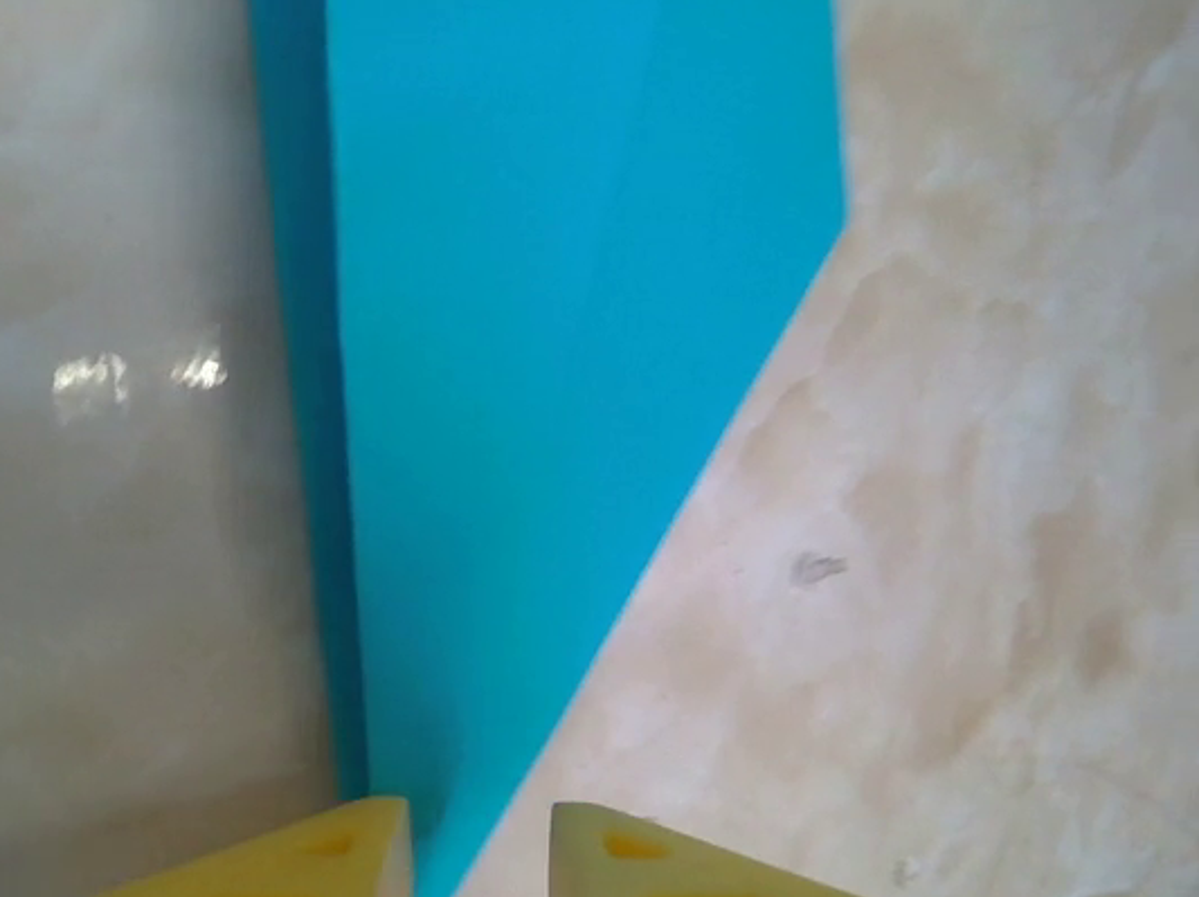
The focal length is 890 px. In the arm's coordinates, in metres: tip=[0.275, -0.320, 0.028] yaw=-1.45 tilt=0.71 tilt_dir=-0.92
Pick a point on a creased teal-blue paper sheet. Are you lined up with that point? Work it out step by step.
Creased teal-blue paper sheet: at (559, 232)
Spot straight below the gripper: (412, 796)
Offset right in the picture ≈ 0.020 m
Offset up in the picture ≈ 0.067 m
Picture right, in the arm's axes = (cos(yaw), sin(yaw)) = (cos(-1.45), sin(-1.45)) = (0.121, -0.993)
Picture up, in the arm's axes = (-sin(yaw), cos(yaw)) = (0.993, 0.121)
Move = offset right · picture right + offset up · picture up = 0.020 · (0.121, -0.993) + 0.067 · (0.993, 0.121) = (0.069, -0.012) m
Goal = tip + move = (0.275, -0.320) + (0.069, -0.012) = (0.344, -0.332) m
Distance to move = √(0.069² + (-0.012)²) = 0.070 m
Lined up (within 0.02 m)? 0.070 ≥ 0.02, so no
